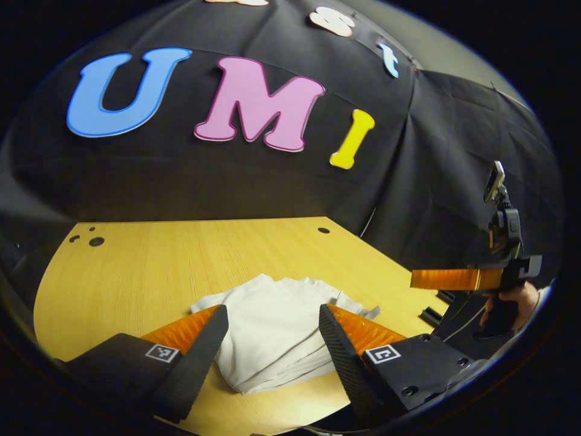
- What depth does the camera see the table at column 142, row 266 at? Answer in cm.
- 28.4 cm
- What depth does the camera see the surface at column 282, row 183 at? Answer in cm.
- 59.8 cm
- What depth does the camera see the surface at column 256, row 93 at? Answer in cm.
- 37.8 cm
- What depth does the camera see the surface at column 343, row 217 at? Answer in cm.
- 80.7 cm
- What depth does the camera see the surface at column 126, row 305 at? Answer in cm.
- 19.1 cm
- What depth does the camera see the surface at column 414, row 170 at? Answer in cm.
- 72.6 cm
